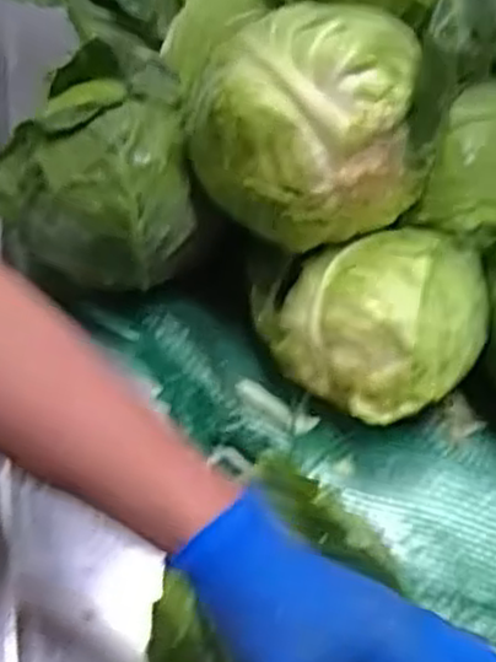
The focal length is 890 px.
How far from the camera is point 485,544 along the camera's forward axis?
0.564 metres

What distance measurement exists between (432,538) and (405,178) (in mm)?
227

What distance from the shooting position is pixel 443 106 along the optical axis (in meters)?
0.499

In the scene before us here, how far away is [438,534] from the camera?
1.861ft

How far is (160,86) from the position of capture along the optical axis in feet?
1.986

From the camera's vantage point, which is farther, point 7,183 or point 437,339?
point 7,183

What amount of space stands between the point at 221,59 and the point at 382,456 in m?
0.276

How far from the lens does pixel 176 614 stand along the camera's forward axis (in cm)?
55.5

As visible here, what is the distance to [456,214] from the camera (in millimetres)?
613

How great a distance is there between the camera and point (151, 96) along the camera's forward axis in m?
0.594

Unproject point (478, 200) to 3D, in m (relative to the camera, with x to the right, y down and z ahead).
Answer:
(0.159, -0.090, 0.609)

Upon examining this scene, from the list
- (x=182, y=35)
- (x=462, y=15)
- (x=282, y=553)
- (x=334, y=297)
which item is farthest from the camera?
(x=182, y=35)

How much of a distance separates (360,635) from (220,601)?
0.060m

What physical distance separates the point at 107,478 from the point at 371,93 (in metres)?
0.269

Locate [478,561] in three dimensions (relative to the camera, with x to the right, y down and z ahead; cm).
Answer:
(14.2, 14.2, 55.6)

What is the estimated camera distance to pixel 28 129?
1.915 feet

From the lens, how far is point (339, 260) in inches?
22.09

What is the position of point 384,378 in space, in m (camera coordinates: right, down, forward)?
(0.085, 0.029, 0.551)

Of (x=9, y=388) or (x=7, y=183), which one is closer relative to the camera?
(x=9, y=388)

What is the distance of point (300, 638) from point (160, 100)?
36.6 centimetres

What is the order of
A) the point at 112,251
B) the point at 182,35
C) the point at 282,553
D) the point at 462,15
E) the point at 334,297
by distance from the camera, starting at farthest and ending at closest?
the point at 182,35, the point at 112,251, the point at 334,297, the point at 462,15, the point at 282,553

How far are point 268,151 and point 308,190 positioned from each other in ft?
0.115

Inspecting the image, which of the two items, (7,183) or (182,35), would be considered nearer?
(7,183)
